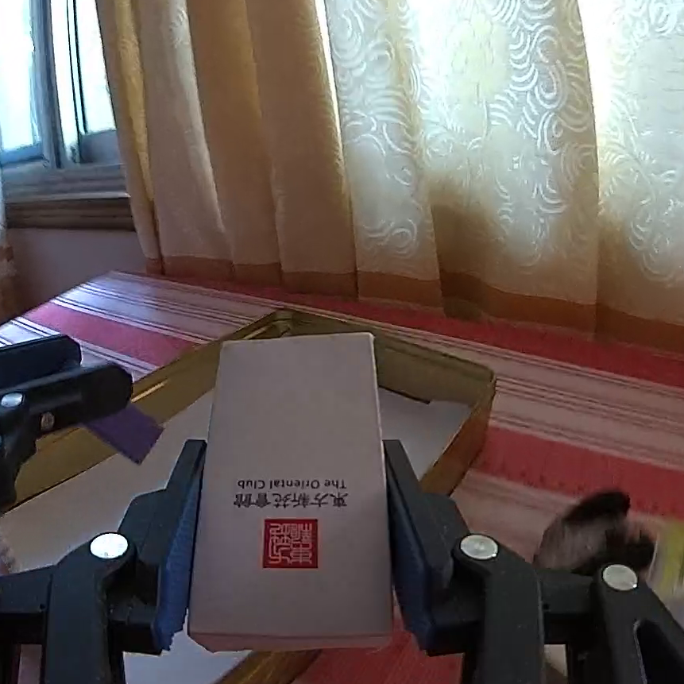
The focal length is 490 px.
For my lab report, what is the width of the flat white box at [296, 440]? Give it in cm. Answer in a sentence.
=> The flat white box at [296, 440] is approximately 3.9 centimeters in width.
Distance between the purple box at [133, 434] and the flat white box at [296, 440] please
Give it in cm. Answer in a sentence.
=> From the purple box at [133, 434] to the flat white box at [296, 440] it is 10.0 centimeters.
